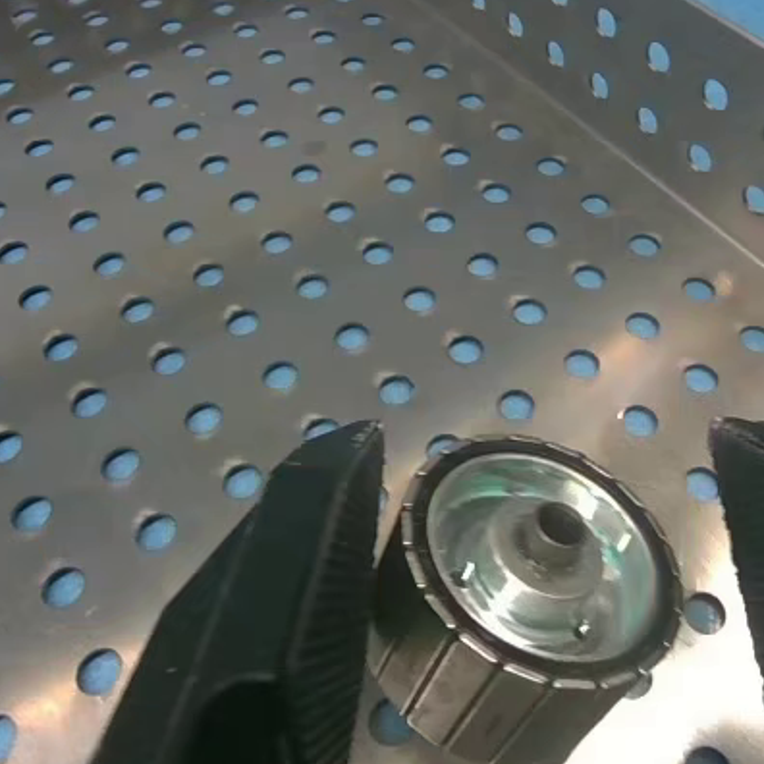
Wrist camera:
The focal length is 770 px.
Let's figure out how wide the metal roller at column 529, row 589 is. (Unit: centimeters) Approximately 4.2 centimeters
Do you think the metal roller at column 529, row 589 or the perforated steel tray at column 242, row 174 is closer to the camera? The metal roller
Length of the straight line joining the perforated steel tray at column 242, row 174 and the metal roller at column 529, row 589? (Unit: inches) Approximately 5.3 inches
